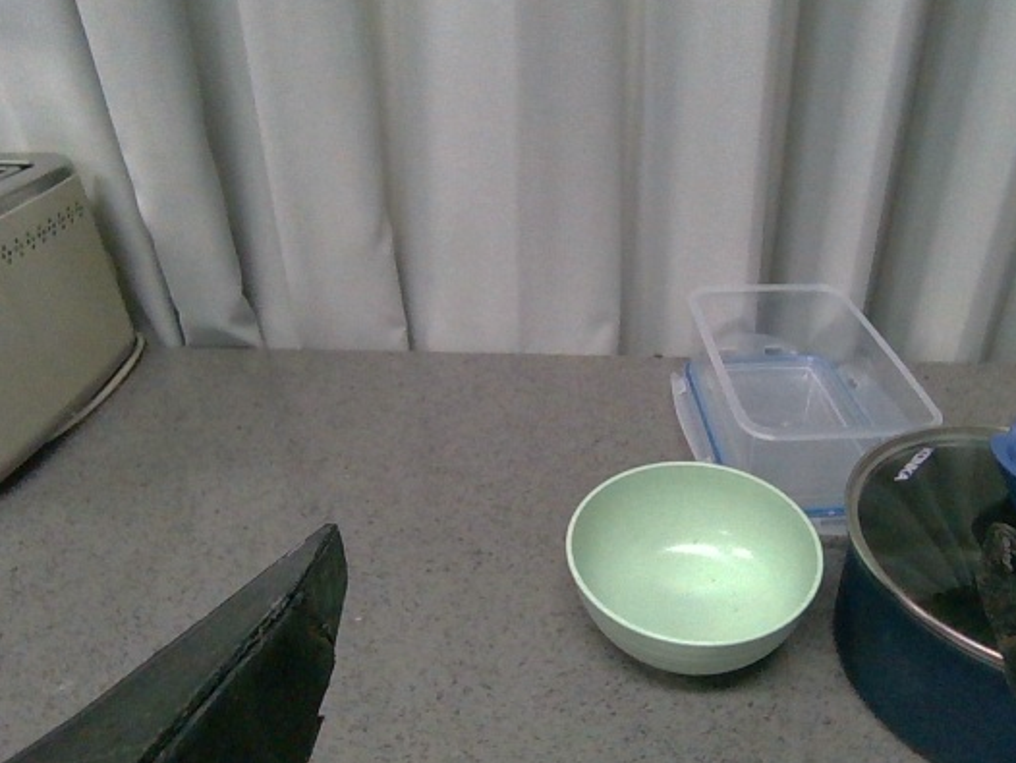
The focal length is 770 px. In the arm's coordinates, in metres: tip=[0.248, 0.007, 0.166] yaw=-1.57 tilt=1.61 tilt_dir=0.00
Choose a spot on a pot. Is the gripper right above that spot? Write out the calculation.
Pot: at (912, 632)
Spot straight below the gripper: below the picture
Offset right in the picture ~ 0.133 m
Offset up in the picture ~ 0.170 m
Picture right, in the arm's axes = (cos(yaw), sin(yaw)) = (cos(-1.57), sin(-1.57)) = (0.001, -1.000)
Picture up, in the arm's axes = (-sin(yaw), cos(yaw)) = (1.000, 0.001)
Move = offset right * picture right + offset up * picture up = 0.133 * (0.001, -1.000) + 0.170 * (1.000, 0.001) = (0.170, -0.133) m
Goal = tip + move = (0.248, 0.007) + (0.170, -0.133) = (0.418, -0.126) m
Length of the move = sqrt(0.170**2 + (-0.133)**2) = 0.216 m
Lined up (within 0.02 m)? 0.216 >= 0.02, so no
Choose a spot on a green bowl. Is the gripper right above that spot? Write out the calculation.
Green bowl: at (694, 565)
Spot straight below the gripper: below the picture
Offset right in the picture ~ 0.050 m
Offset up in the picture ~ 0.277 m
Picture right, in the arm's axes = (cos(yaw), sin(yaw)) = (cos(-1.57), sin(-1.57)) = (0.001, -1.000)
Picture up, in the arm's axes = (-sin(yaw), cos(yaw)) = (1.000, 0.001)
Move = offset right * picture right + offset up * picture up = 0.050 * (0.001, -1.000) + 0.277 * (1.000, 0.001) = (0.277, -0.050) m
Goal = tip + move = (0.248, 0.007) + (0.277, -0.050) = (0.525, -0.043) m
Length of the move = sqrt(0.277**2 + (-0.050)**2) = 0.281 m
Lined up (within 0.02 m)? 0.281 >= 0.02, so no
